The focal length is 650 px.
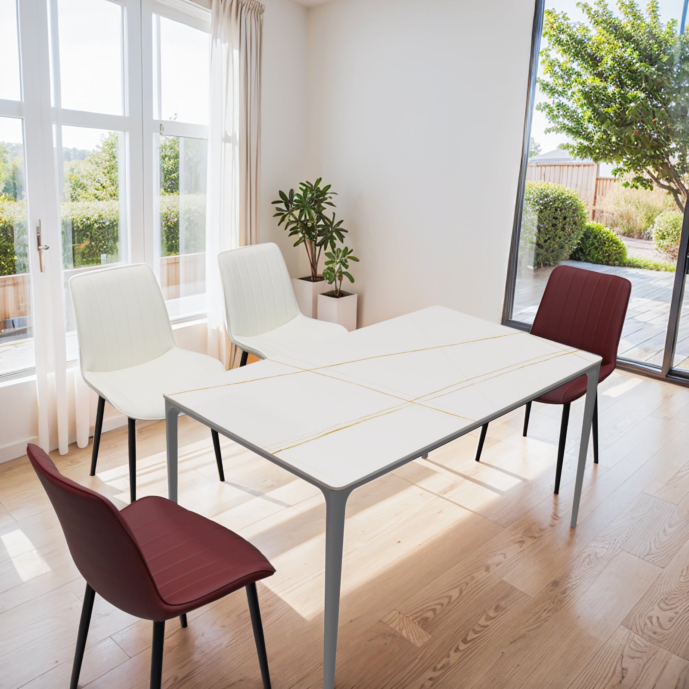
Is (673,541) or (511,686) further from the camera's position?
(673,541)

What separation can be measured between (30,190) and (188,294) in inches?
49.0

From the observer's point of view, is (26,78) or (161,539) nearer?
(161,539)

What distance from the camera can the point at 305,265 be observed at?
509 centimetres

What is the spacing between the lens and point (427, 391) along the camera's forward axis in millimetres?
2053

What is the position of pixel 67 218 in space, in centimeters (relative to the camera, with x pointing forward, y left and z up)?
(331, 141, 64)

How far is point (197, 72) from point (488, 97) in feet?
5.90

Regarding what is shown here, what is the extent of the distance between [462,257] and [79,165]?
242 cm

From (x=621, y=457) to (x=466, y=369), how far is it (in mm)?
1363

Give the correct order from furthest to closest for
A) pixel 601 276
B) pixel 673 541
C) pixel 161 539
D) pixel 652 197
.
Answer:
pixel 652 197 > pixel 601 276 > pixel 673 541 > pixel 161 539

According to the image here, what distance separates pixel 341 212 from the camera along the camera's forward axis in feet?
16.1

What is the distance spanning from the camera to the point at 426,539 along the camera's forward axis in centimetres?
250

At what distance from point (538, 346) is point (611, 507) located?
79 cm

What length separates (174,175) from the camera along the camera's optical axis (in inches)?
151

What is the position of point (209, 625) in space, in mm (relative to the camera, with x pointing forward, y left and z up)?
(2027, 420, -873)

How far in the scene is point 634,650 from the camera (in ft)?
6.41

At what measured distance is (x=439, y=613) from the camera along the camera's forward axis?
2.10 meters

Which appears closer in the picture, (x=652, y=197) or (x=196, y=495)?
(x=196, y=495)

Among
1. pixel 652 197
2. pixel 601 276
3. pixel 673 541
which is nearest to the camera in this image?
pixel 673 541

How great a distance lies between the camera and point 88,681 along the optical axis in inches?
70.7

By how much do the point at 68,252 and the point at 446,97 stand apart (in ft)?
8.31

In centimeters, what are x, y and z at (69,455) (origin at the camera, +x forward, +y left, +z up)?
(320, 135, -55)

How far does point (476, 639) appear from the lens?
1.99m
